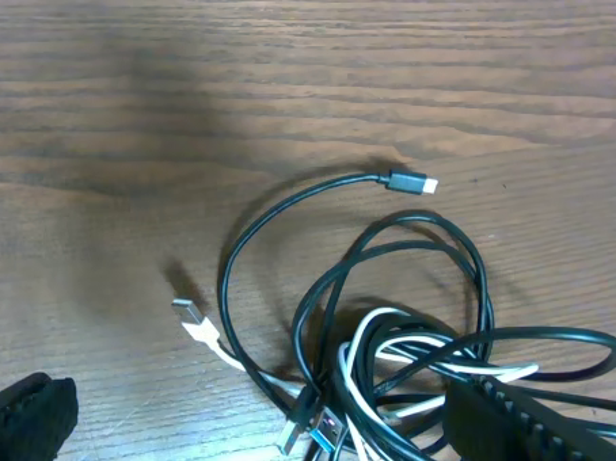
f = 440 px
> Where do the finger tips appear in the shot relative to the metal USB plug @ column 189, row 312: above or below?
below
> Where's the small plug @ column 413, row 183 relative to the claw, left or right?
right
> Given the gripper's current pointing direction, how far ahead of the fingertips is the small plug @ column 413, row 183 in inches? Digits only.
6.3
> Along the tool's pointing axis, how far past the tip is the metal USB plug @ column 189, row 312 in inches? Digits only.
3.7
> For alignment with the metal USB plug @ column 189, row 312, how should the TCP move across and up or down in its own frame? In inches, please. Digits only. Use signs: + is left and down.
[1.3, 1.7]
